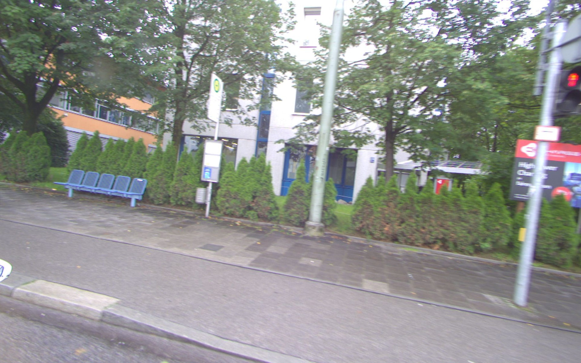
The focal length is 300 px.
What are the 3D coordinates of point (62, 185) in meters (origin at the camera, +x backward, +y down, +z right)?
(-9.64, -0.11, -7.41)

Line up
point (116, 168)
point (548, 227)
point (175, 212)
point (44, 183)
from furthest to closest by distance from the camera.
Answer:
1. point (44, 183)
2. point (116, 168)
3. point (175, 212)
4. point (548, 227)

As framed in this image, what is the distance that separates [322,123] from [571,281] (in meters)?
5.74

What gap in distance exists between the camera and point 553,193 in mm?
7017

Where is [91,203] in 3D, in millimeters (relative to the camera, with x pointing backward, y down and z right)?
(-8167, 371, -5479)

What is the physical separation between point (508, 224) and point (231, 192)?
20.8 ft

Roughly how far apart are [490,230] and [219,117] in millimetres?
6924

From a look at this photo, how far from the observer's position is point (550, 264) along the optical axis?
6.24m

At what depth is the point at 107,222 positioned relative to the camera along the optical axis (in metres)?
6.36

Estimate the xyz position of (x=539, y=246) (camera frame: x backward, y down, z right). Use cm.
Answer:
(-617, 112, 512)

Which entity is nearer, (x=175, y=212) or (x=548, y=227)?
(x=548, y=227)

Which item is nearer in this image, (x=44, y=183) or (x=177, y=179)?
(x=177, y=179)

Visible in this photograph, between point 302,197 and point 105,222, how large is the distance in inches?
171

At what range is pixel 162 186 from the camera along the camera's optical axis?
821 centimetres

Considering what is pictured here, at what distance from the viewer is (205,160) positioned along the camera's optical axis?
26.0 ft

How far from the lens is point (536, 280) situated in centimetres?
547

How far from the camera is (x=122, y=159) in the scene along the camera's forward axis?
28.4 feet

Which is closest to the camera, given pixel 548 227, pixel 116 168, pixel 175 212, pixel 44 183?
pixel 548 227

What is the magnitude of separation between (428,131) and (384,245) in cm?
305

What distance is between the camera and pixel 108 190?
8.00m

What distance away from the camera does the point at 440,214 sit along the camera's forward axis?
6530 millimetres

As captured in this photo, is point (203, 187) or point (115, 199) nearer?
point (203, 187)

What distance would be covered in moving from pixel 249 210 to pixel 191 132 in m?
11.5
